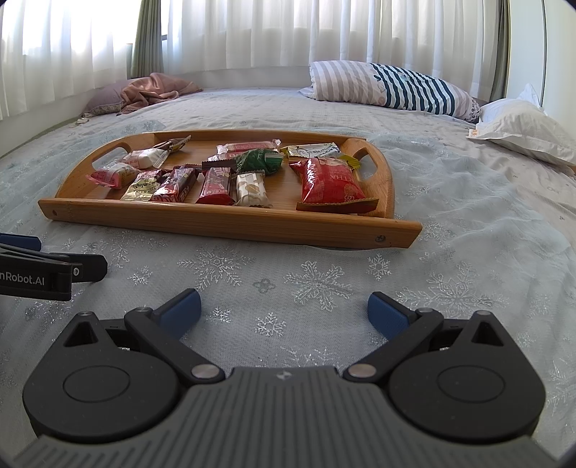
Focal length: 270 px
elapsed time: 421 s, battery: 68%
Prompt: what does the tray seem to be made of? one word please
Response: wood

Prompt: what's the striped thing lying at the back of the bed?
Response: a pillow

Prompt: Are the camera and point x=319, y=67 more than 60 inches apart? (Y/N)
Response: N

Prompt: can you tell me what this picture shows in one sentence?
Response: a wooden tray of small wrapped packets sits on a grey snowflake-patterned bedspread, with black gripper parts in front and pillows and curtains behind.

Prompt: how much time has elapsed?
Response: 421 seconds

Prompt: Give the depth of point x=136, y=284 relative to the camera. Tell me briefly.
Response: Roughly 6.0 inches.

